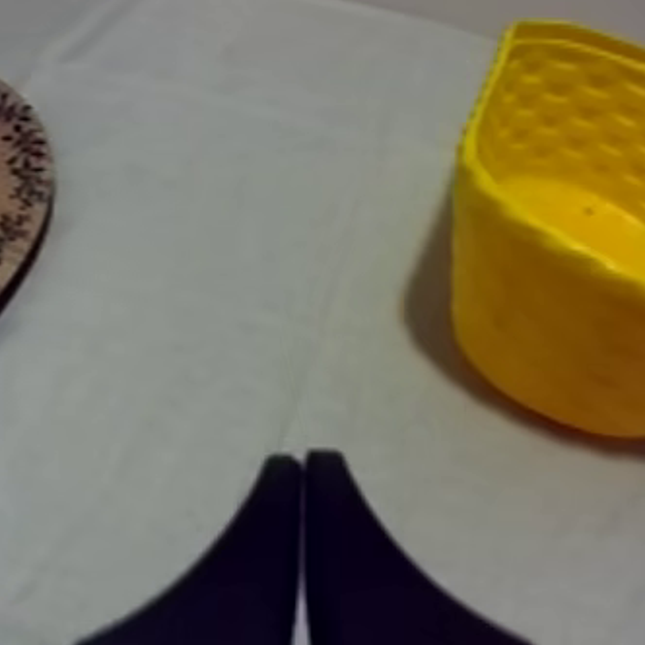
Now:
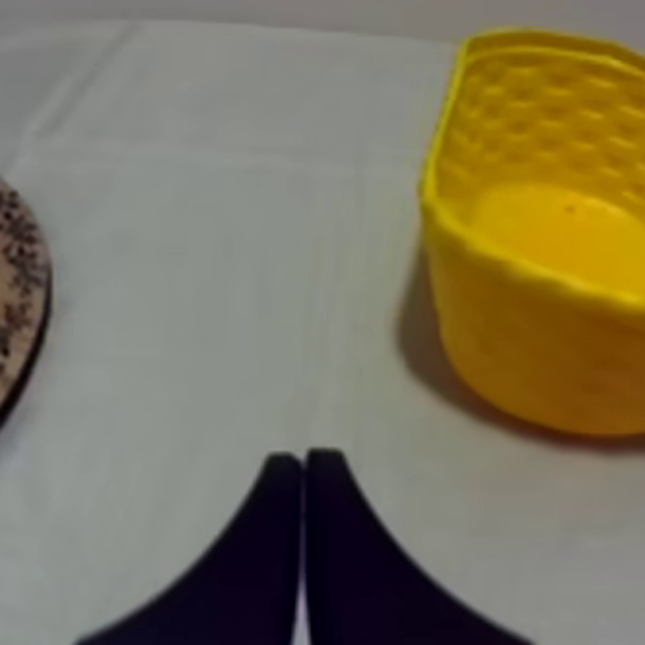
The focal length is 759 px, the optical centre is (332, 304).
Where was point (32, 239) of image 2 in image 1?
[39, 154]
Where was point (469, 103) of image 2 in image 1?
[505, 87]
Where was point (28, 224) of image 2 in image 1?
[37, 139]
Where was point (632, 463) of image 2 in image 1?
[628, 468]
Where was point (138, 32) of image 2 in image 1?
out of view
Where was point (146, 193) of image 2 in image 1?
[163, 129]
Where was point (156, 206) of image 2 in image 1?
[171, 143]
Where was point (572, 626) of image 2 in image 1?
[554, 625]
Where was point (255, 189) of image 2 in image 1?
[274, 142]
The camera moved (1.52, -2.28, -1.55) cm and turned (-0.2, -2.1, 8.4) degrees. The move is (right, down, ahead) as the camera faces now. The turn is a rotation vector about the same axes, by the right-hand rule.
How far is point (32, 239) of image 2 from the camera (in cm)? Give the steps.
Match in image 1: (39, 154)
Lens distortion: too large to triangulate
Estimated depth ≈ 40.5 cm
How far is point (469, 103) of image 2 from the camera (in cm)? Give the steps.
Match in image 1: (505, 87)
Lens distortion: too large to triangulate
Estimated depth ≈ 40.8 cm
